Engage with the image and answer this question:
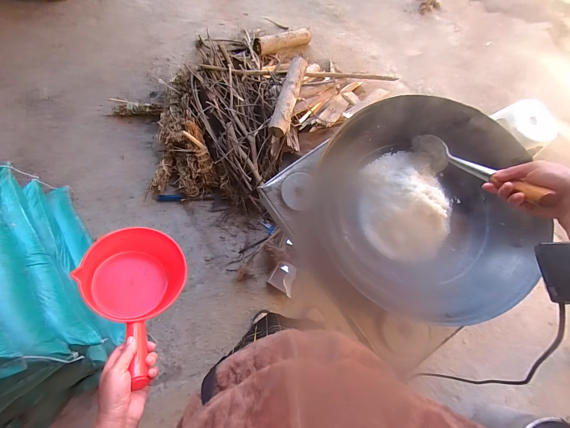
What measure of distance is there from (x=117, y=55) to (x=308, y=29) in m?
1.19

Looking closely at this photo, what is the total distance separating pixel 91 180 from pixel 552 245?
5.526 feet

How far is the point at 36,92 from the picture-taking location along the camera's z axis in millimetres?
1523

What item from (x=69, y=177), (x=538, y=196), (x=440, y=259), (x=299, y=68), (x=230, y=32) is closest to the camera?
(x=538, y=196)

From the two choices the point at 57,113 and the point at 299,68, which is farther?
the point at 57,113

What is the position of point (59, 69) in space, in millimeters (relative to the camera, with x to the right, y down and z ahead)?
(-1349, -867, 1601)

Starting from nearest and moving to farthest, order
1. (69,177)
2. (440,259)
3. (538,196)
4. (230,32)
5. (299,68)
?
(538,196) → (440,259) → (299,68) → (69,177) → (230,32)

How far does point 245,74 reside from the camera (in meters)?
1.23

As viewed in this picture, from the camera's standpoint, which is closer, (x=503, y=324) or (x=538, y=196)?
(x=538, y=196)

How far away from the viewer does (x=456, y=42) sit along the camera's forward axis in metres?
1.83

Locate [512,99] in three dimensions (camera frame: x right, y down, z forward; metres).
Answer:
(1.247, -0.627, 1.467)

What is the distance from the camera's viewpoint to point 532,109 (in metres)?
1.40

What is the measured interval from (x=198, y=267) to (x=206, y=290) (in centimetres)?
11.2

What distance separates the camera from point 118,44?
1.68 m

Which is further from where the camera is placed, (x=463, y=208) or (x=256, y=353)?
(x=463, y=208)

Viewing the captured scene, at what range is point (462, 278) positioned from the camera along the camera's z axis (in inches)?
24.23

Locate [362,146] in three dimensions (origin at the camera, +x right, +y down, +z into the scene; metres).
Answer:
(0.196, -0.171, 0.679)

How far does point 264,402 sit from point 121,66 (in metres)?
2.00

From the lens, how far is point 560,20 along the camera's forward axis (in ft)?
5.71

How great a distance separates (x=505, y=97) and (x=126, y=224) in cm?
212.6

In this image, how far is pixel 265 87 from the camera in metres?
1.25

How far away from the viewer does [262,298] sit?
1266 mm

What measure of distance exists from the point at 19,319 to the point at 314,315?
1.05 metres
